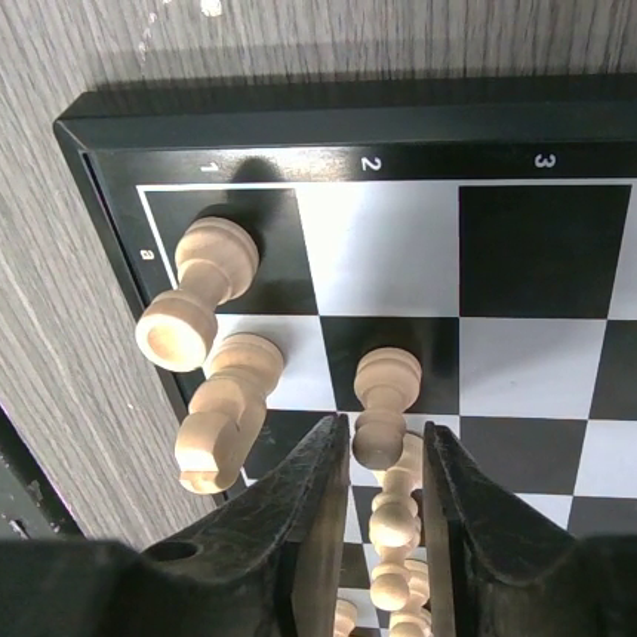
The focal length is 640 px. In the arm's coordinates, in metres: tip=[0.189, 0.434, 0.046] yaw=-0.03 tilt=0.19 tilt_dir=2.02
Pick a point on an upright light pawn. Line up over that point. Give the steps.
Upright light pawn: at (385, 388)
Spot straight below the gripper: (381, 429)
Gap right in the image: about 0.001 m
Gap up in the image: about 0.009 m
Image right, in the arm's axes = (cos(yaw), sin(yaw)) = (cos(-0.03), sin(-0.03)) = (1.000, -0.030)
Image up, in the arm's axes = (-sin(yaw), cos(yaw)) = (0.030, 1.000)
Move = gap right * image right + gap up * image up = 0.001 * (1.000, -0.030) + 0.009 * (0.030, 1.000) = (0.001, 0.009) m
New position = tip + move = (0.189, 0.434) + (0.001, 0.009) = (0.190, 0.443) m
Length of the move = sqrt(0.001^2 + 0.009^2) = 0.009 m
Lined up before moving (within 0.02 m)? 0.009 < 0.02, so yes
